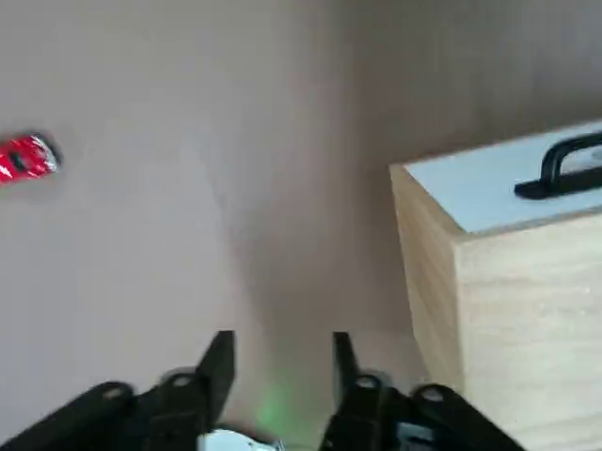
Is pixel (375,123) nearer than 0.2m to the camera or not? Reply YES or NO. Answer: NO
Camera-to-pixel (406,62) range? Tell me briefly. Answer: Around 0.380m.
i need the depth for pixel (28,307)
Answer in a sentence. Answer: That's 0.518m.
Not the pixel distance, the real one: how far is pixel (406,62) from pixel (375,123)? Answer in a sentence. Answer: My estimate is 0.067m.
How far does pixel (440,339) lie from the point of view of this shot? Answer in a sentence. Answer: It's roughly 0.335m from the lens.
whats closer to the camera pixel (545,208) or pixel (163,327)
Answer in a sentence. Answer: Pixel (545,208) is the nearer one.
